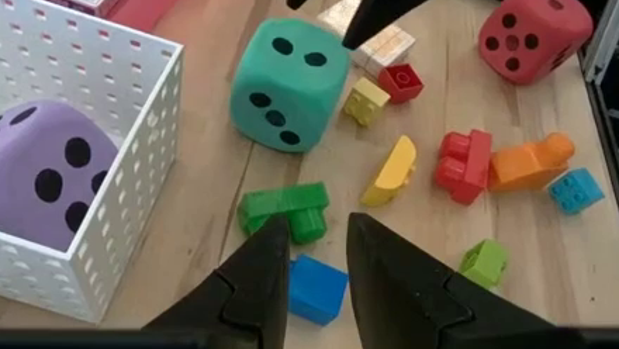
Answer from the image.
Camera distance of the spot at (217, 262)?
0.33 meters

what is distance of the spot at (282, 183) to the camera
0.38 meters

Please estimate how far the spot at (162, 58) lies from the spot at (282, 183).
0.15 meters

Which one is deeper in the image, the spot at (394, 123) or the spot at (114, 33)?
the spot at (394, 123)

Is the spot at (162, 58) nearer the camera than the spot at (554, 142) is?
yes

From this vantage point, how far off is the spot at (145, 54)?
0.27 meters

